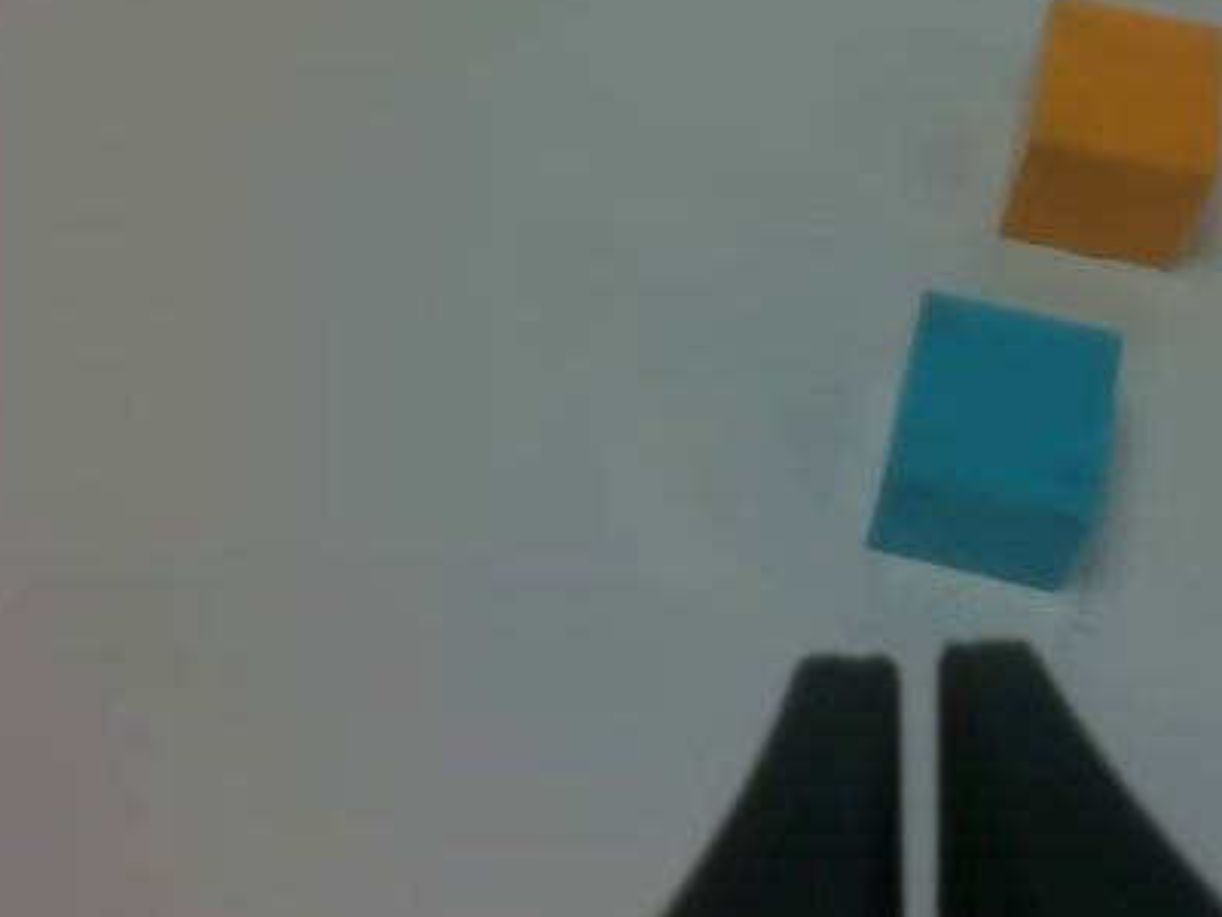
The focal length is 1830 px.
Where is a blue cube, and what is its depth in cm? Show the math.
Location: (1000, 438)
Opposite edges: (974, 572), (1033, 313)
Size in the image = √((1033 - 974)² + (572 - 313)²) = 266 px
True size ≈ 5.3 cm
Distance from the camera = focal length · true size / size in the image = 1830 · 5.3 / 266 = 36.5 cm
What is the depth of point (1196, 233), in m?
0.422
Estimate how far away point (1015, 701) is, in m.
0.107
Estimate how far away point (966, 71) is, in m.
0.442
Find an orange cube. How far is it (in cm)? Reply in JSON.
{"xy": [1122, 129], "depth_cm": 38.5}
